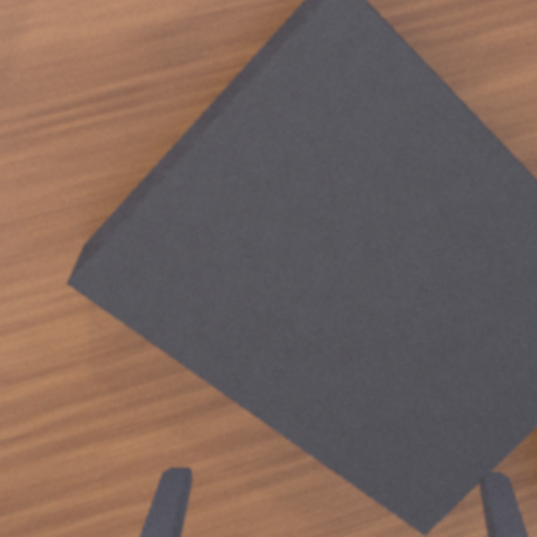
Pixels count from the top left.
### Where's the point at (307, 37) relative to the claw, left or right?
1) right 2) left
2

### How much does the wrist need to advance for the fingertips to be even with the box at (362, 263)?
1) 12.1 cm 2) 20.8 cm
1

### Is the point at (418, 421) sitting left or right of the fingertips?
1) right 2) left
1

